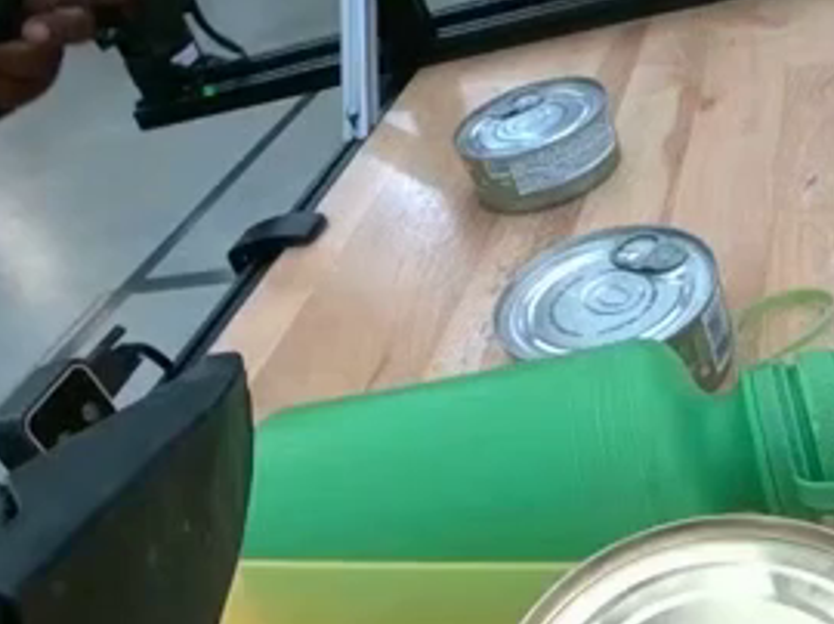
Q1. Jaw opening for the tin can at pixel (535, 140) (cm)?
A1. 7.8

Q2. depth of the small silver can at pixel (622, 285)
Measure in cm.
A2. 37.4

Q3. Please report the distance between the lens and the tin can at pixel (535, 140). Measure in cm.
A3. 50.1

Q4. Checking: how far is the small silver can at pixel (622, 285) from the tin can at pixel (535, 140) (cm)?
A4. 14.5

